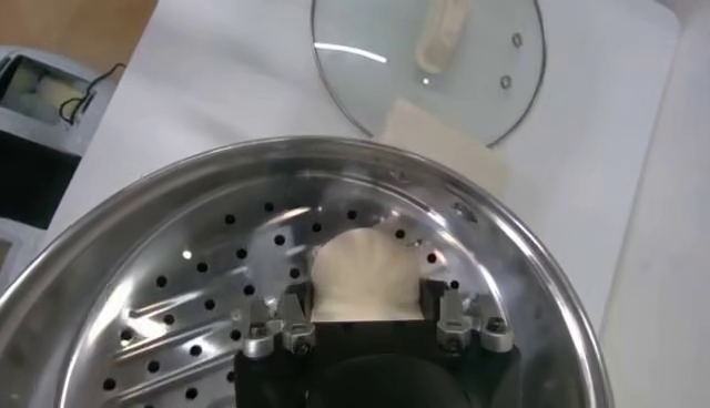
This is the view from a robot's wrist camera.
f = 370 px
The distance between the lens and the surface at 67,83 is eight hundred eighty-one millimetres.
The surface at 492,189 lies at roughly four hundred twenty millimetres from the camera.
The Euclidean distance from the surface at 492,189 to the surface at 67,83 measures one thousand nineteen millimetres.
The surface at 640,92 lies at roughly four hundred seventy-three millimetres from the camera.
